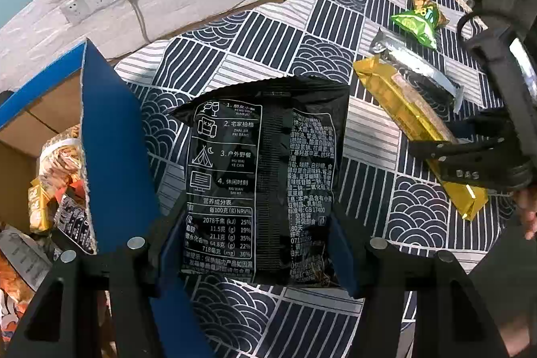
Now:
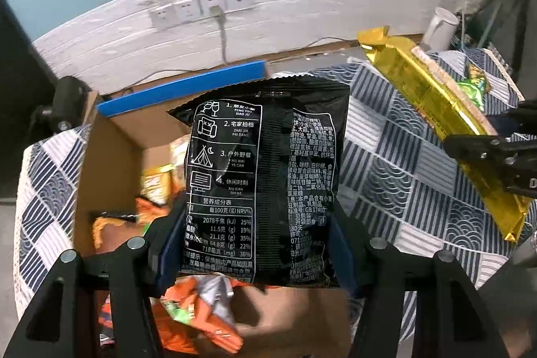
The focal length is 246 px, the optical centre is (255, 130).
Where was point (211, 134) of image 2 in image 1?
moved
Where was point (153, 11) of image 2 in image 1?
[64, 7]
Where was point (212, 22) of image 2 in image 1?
[124, 3]
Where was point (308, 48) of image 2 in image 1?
[235, 9]
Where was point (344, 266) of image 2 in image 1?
on the gripper
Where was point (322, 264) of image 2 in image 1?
on the gripper
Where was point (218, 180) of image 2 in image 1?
moved
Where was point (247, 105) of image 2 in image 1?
moved
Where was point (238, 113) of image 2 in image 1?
moved
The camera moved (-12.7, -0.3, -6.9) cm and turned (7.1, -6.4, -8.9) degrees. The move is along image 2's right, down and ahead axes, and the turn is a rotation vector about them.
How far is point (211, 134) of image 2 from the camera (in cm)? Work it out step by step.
In image 1: it moved, so can't triangulate
Depth ≈ 10.0 cm
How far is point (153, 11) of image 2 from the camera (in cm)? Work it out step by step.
In image 1: (64, 7)
Lens distortion: too large to triangulate
Depth ≈ 69.2 cm
